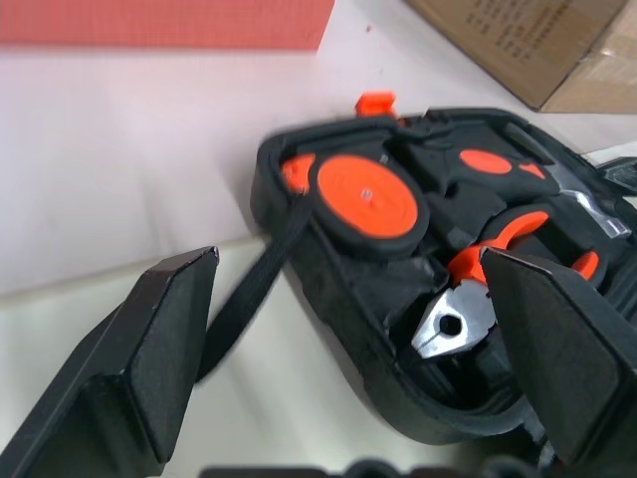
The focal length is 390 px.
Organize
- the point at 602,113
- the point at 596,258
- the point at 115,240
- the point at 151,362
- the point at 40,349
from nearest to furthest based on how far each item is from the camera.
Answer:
the point at 151,362 → the point at 40,349 → the point at 115,240 → the point at 596,258 → the point at 602,113

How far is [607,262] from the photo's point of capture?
0.199 m

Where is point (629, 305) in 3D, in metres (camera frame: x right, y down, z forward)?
(0.141, 0.029, 0.175)

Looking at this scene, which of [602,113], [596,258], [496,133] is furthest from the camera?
[602,113]

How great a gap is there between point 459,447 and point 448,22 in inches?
18.75

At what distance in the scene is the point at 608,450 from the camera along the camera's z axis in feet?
0.201

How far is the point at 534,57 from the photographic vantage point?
0.396 meters

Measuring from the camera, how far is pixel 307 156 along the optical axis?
172mm

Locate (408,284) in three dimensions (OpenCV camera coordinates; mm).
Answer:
(33, 16, 143)

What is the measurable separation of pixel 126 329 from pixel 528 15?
0.476 m

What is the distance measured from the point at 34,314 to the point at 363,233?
109mm

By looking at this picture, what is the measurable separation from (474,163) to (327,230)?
11.0 centimetres

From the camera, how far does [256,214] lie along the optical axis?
0.165m

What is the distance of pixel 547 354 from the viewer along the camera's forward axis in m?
0.075

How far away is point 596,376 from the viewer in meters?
0.063

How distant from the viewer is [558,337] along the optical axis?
7.2cm

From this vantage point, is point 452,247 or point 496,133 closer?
point 452,247

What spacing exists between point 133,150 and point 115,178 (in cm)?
1.9

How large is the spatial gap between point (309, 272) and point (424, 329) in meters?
0.045

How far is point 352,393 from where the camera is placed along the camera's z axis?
133 millimetres

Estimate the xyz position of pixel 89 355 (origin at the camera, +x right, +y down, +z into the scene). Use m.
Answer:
(-0.036, 0.018, 0.061)

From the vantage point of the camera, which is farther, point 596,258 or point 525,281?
point 596,258

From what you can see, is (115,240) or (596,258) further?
(596,258)
